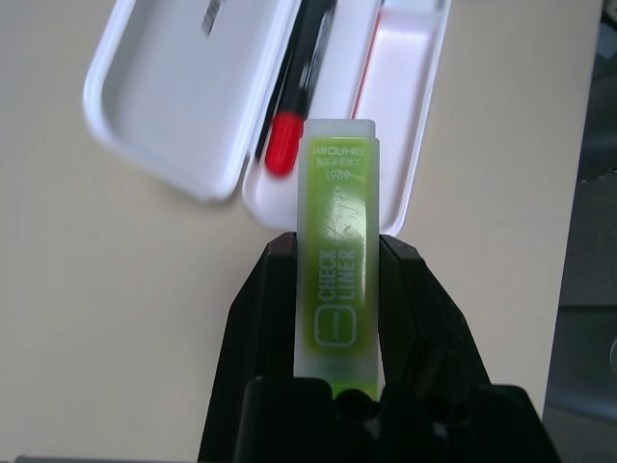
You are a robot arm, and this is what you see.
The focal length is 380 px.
**Which is at a greater distance from the camera, the green stick at (337, 281) or the spot at (253, 398)?**
the green stick at (337, 281)

**Is distance camera to the spot at (569, 74) smaller than 50 centimeters? (yes/no)**
yes

**Estimate the camera's range to the spot at (479, 333). Report lengths in cm. Round it.**
approx. 18 centimeters

**Depth to the spot at (405, 173), please. Report lengths in cm. Round it.**
approx. 21 centimeters

**The spot at (607, 364) — depth? Report lengths in cm. Round it.**
approx. 29 centimeters

**At what distance from the camera does the spot at (503, 49) appear? Report lengths in cm. Round it.**
approx. 22 centimeters

**What is the Euclidean distance between the green stick at (337, 281) and the spot at (569, 74)? Report lengths in cm. Round it.**
approx. 20 centimeters

